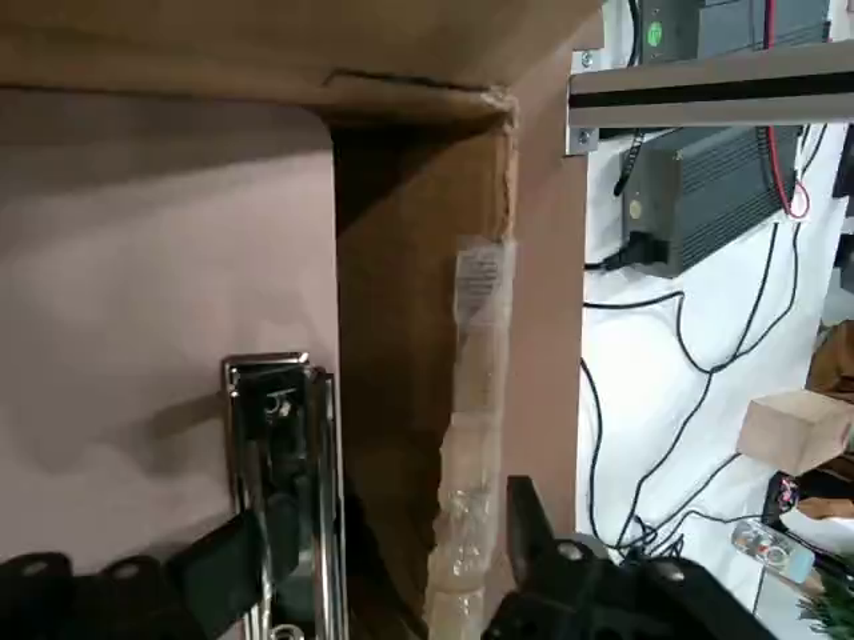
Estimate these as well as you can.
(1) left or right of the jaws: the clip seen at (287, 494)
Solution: left
